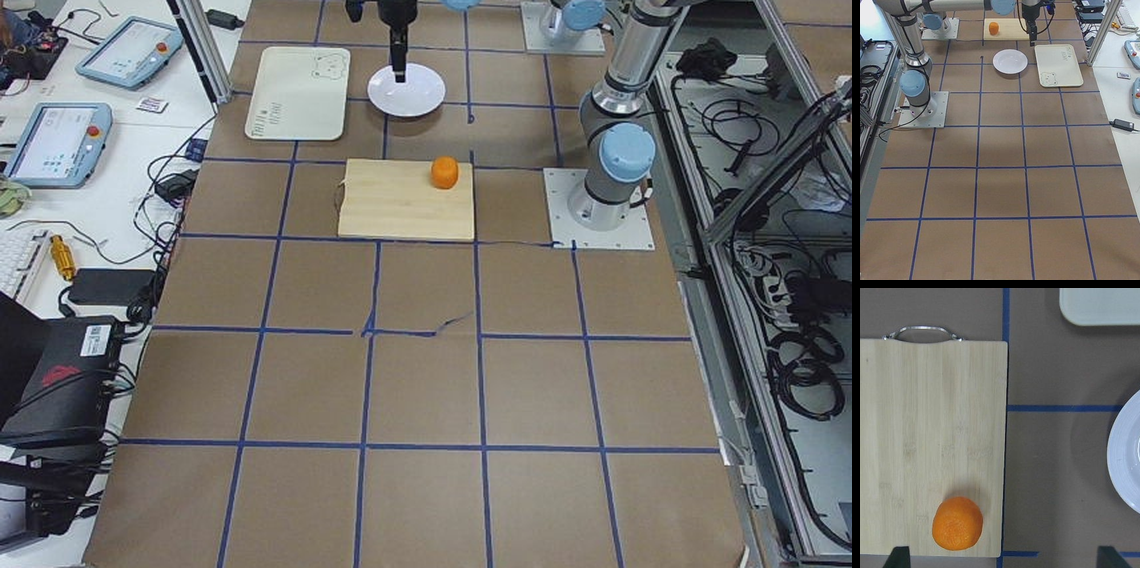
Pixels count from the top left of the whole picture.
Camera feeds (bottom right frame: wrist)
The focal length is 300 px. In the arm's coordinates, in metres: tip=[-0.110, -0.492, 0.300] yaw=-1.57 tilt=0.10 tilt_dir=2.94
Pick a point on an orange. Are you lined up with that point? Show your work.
Orange: pixel (958, 522)
Where the gripper would land: (988, 443)
Offset right in the image ~ -0.043 m
Offset up in the image ~ -0.097 m
Image right, in the arm's axes = (cos(yaw), sin(yaw)) = (cos(-1.57), sin(-1.57)) = (0.001, -1.000)
Image up, in the arm's axes = (-sin(yaw), cos(yaw)) = (1.000, 0.001)
Move = offset right * image right + offset up * image up = -0.043 * (0.001, -1.000) + (-0.097) * (1.000, 0.001) = (-0.097, 0.043) m
Goal = tip + move = (-0.110, -0.492) + (-0.097, 0.043) = (-0.207, -0.449) m
Distance to move = sqrt((-0.097)**2 + 0.043**2) = 0.106 m
Lined up (within 0.02 m)? 0.106 >= 0.02, so no
